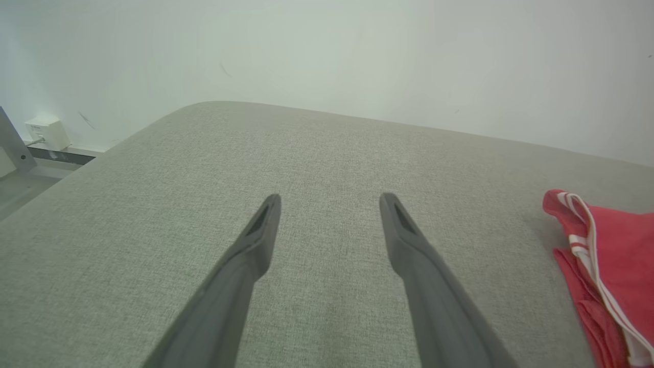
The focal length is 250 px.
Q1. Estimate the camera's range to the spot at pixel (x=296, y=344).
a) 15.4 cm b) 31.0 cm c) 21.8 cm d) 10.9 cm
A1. a

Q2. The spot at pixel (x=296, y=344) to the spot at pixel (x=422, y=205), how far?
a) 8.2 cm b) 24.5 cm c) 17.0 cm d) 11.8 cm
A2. c

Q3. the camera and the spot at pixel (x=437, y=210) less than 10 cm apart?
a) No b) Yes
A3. a

